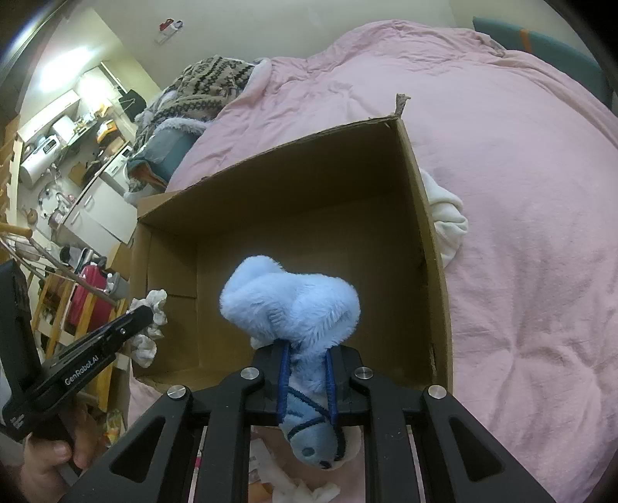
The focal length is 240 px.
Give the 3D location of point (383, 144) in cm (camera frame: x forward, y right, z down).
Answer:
(14.3, 5.3, -8.6)

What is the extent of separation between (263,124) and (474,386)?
70.6 cm

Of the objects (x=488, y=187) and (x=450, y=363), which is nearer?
(x=450, y=363)

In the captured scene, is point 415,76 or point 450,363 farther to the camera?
point 415,76

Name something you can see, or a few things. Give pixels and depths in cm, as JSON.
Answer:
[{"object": "fluffy light-blue plush toy", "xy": [290, 306], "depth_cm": 9.9}]

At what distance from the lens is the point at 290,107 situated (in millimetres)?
614

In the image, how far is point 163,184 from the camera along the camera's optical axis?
499 millimetres

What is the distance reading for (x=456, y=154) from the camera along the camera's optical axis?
26.6cm

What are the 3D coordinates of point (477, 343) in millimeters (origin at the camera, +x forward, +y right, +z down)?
(163, 150, 66)

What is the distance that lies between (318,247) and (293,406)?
171mm

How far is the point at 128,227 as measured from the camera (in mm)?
2114

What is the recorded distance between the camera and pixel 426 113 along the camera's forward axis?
1.155ft

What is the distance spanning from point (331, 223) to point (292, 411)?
186 mm

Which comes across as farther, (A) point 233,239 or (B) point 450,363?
(A) point 233,239

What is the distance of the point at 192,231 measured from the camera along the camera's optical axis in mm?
273

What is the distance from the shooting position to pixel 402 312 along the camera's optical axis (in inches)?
7.63

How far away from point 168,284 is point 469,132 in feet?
1.65

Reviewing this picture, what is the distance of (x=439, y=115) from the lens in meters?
0.33
